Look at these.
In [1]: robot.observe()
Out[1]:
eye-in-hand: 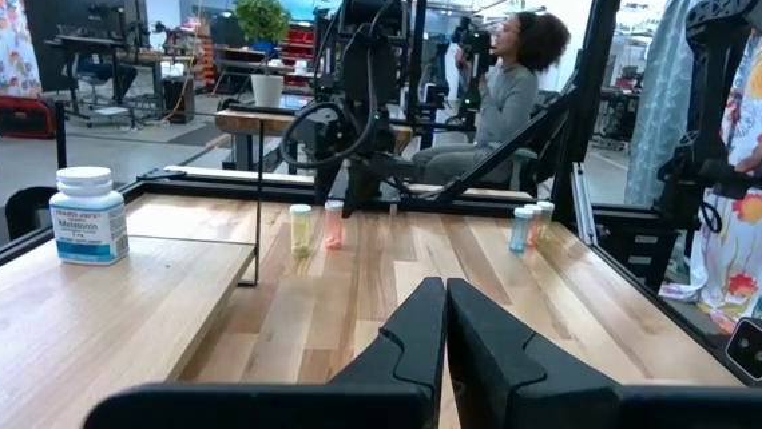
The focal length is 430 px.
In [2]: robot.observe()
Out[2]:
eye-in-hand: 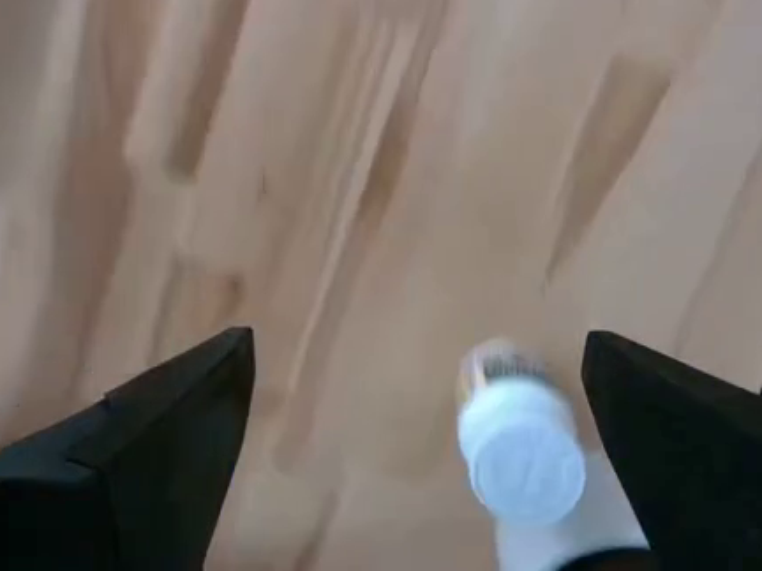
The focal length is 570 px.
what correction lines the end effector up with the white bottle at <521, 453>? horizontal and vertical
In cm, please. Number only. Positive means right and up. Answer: 5.3, -11.3
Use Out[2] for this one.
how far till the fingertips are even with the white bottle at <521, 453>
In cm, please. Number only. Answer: 11.2
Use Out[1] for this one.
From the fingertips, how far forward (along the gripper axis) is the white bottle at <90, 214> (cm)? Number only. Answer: 26.2
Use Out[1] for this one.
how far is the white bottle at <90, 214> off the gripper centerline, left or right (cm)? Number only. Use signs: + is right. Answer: -29.6
